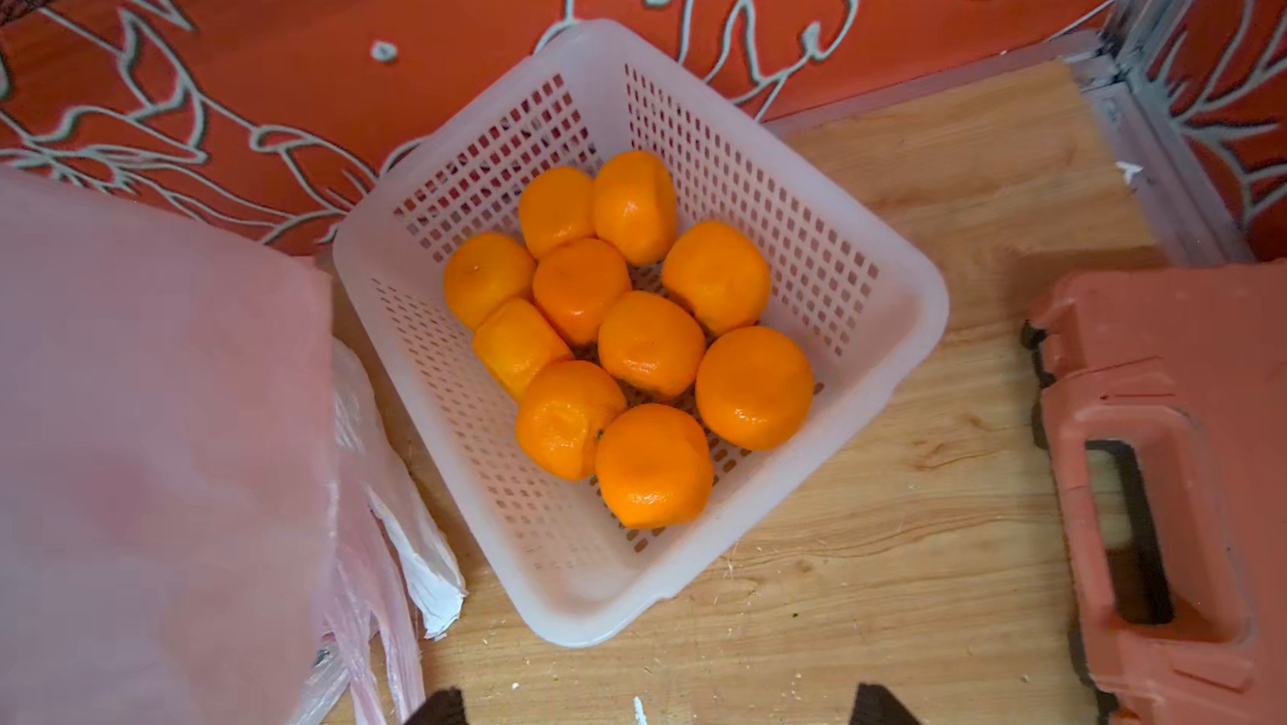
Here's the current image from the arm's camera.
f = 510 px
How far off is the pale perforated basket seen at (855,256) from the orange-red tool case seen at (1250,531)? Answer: About 0.217 m
